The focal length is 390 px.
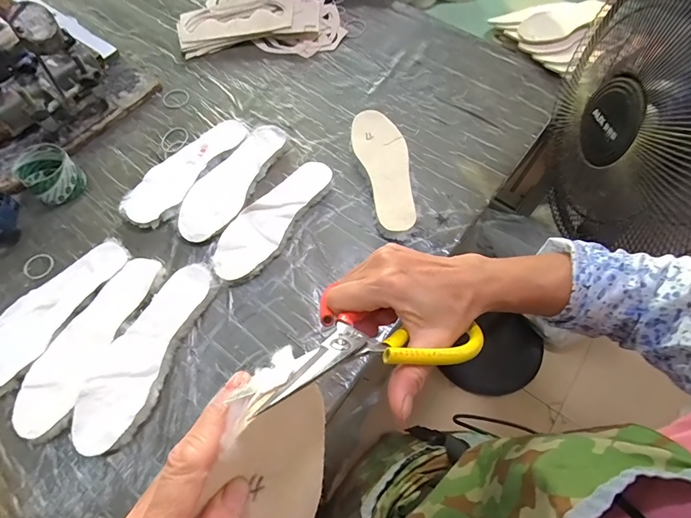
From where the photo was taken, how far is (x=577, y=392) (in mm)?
1216

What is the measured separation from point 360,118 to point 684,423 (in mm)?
605

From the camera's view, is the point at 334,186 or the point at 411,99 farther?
the point at 411,99

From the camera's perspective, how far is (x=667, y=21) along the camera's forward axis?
1.579ft

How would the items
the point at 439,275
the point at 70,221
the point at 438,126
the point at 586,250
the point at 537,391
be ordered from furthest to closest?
the point at 537,391 > the point at 438,126 > the point at 70,221 > the point at 586,250 > the point at 439,275

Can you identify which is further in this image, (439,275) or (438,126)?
(438,126)

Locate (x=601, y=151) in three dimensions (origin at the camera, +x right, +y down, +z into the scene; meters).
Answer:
(0.323, -0.135, 0.487)

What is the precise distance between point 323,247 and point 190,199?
0.762 feet

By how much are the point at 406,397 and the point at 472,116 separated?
65.1 centimetres

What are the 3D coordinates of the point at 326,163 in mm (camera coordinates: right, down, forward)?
(-34, -170, 686)

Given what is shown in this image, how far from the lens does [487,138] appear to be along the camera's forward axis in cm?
71.1

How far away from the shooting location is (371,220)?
2.069 feet

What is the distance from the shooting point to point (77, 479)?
0.469 m

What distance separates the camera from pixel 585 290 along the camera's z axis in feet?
0.996

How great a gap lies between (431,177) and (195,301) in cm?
43.7

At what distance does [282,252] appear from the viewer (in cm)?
60.9

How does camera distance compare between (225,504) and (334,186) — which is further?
(334,186)

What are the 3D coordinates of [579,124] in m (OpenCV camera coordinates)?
(0.311, -0.179, 0.513)

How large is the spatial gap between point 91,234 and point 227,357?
1.031 feet

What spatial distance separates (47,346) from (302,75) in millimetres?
636

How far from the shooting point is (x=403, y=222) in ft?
2.016

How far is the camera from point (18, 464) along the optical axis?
47.6 centimetres

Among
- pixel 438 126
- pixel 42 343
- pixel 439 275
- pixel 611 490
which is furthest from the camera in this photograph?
pixel 438 126
